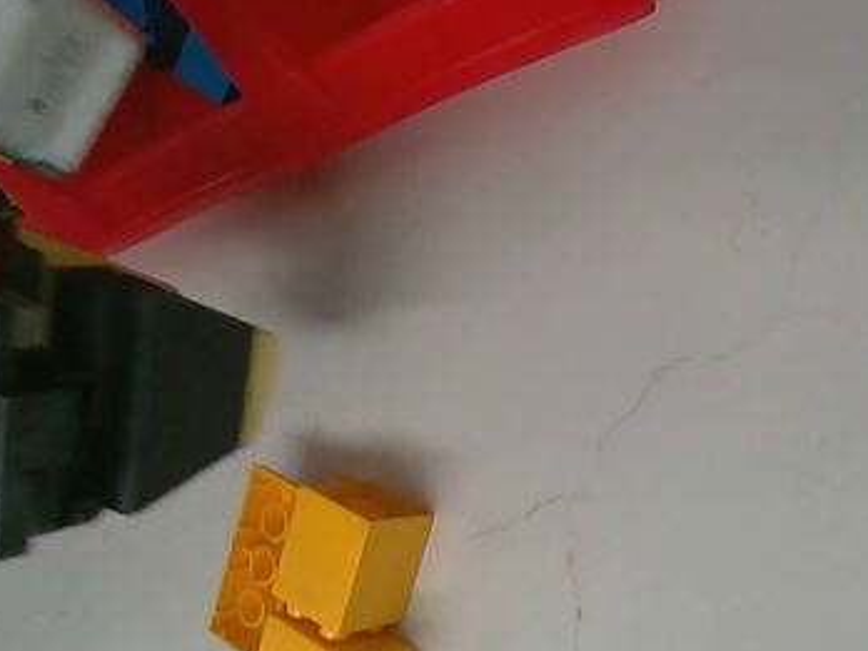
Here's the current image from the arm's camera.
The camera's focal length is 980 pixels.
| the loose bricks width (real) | 0.044 meters |
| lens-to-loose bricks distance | 0.304 meters |
